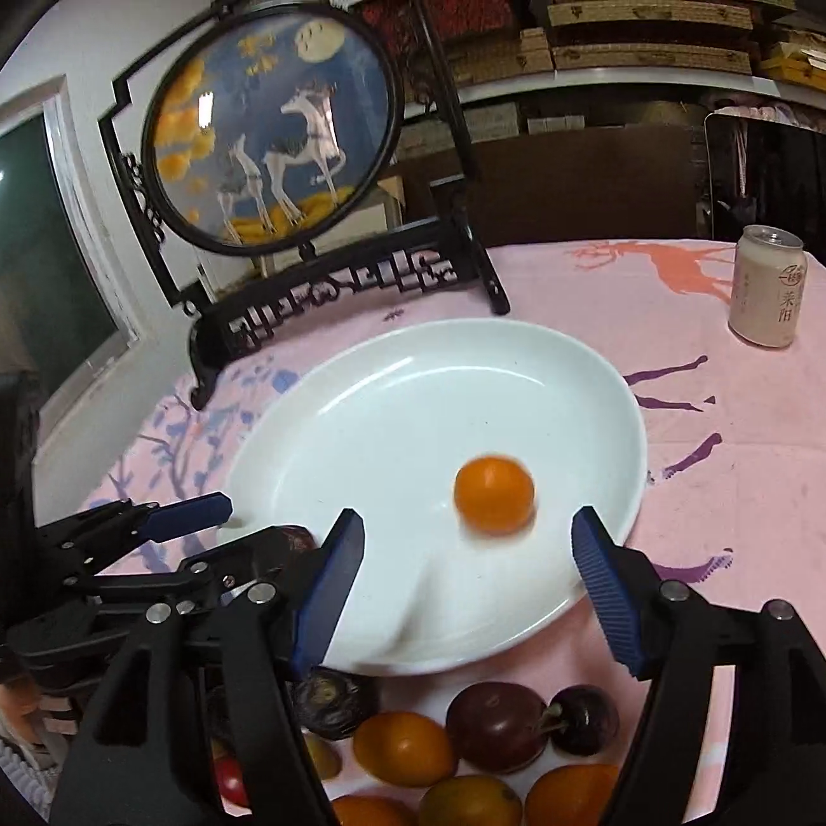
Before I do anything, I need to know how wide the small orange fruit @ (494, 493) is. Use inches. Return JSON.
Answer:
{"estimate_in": 1.5}
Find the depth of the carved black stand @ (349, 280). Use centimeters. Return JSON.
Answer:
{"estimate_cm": 41.7}
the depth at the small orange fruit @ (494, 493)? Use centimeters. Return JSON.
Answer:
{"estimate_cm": 17.3}
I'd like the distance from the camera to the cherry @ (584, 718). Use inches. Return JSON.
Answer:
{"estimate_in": 4.0}
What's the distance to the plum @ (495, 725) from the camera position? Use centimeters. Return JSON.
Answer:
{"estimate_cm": 10.2}
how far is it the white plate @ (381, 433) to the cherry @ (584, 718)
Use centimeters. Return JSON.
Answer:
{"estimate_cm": 21.7}
